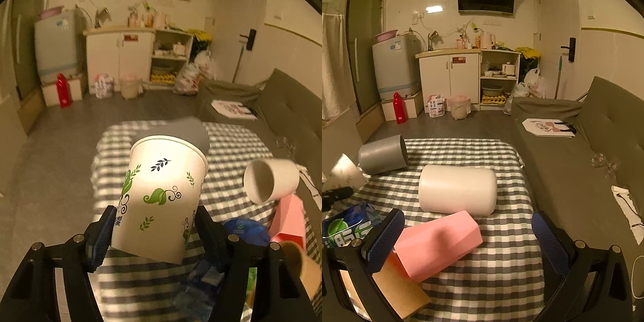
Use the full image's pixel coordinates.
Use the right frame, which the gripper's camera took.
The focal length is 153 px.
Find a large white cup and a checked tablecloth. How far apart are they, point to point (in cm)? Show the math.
Large white cup: pixel (458, 190), depth: about 18.9 cm
Checked tablecloth: pixel (464, 148), depth: about 36.3 cm
Difference across the image: about 7.3 cm
Depth difference = 36.3 - 18.9 = 17.4 cm
Total distance = sqrt(difference across the image^2 + depth difference^2) = sqrt(7.3^2 + 17.4^2) = 18.9 cm
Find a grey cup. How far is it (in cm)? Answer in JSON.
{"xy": [383, 157], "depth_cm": 26.6}
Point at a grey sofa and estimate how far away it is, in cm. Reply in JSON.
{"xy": [559, 173], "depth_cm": 57.5}
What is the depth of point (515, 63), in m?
1.570
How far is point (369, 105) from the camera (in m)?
1.413
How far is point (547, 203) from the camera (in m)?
0.522
